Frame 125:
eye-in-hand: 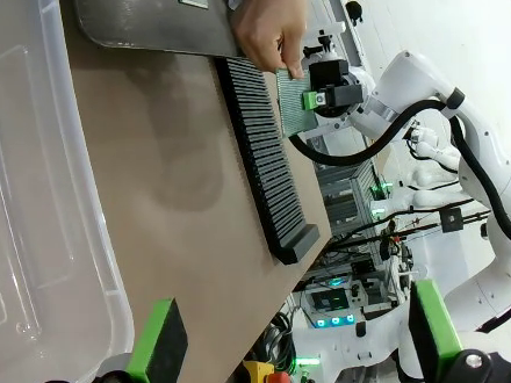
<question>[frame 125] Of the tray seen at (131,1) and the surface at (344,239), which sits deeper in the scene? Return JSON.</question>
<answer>{"value": "surface at (344,239)"}</answer>
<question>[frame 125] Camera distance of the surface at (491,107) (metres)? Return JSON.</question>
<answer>{"value_m": 3.77}</answer>
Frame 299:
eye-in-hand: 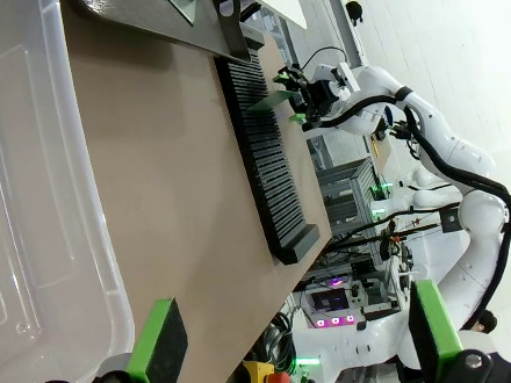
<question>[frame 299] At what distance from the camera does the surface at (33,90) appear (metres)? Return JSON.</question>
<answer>{"value_m": 0.30}</answer>
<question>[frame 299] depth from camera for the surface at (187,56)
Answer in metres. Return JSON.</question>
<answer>{"value_m": 0.68}</answer>
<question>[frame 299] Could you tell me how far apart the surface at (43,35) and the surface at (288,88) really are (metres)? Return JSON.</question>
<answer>{"value_m": 0.74}</answer>
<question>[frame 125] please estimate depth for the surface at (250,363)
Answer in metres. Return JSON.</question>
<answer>{"value_m": 0.81}</answer>
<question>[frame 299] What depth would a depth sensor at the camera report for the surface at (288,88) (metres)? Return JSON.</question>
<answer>{"value_m": 0.98}</answer>
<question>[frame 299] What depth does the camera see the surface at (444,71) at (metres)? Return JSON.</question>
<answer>{"value_m": 3.86}</answer>
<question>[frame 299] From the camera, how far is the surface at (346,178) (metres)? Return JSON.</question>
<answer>{"value_m": 2.91}</answer>
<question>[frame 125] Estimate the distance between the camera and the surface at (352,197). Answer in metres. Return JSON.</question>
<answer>{"value_m": 2.77}</answer>
